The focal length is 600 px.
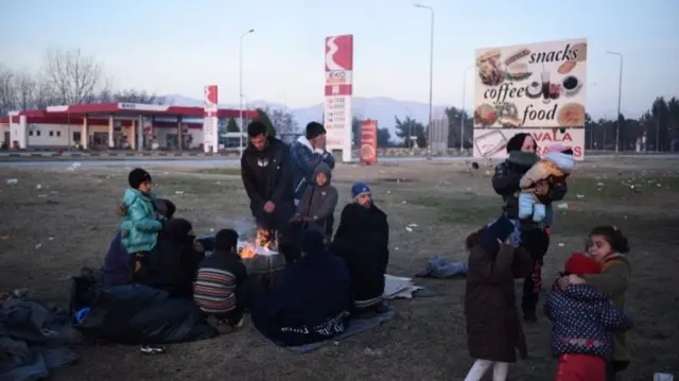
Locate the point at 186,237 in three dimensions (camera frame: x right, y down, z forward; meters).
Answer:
(-1.46, 0.45, 5.72)

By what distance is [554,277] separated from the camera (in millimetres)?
7789

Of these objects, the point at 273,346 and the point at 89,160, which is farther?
the point at 89,160

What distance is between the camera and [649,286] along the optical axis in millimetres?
7250

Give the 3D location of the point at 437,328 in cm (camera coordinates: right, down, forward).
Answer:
(94, 132, 573)

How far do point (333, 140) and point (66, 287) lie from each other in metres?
30.6

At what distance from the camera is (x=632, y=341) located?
5328mm

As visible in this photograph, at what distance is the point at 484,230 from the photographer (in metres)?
3.96

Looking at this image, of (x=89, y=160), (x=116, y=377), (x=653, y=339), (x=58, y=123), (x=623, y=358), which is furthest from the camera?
(x=58, y=123)

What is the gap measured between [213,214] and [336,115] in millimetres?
24074

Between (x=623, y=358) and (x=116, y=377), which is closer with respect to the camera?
(x=623, y=358)

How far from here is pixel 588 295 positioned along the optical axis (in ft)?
11.4

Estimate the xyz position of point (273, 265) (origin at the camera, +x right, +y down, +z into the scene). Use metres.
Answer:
(-0.67, 0.76, 6.04)

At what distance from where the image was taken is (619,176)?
90.6 feet

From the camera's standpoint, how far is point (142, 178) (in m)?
6.12

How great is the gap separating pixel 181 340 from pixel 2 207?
10.7 metres

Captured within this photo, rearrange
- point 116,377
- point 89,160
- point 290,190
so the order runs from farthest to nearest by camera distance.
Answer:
point 89,160, point 290,190, point 116,377

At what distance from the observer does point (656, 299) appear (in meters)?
6.64

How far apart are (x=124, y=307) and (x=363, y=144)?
33635 mm

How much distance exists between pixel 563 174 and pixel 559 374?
7.77ft

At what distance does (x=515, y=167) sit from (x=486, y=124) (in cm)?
1223

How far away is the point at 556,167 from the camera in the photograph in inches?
212

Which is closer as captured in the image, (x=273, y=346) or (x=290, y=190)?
(x=273, y=346)
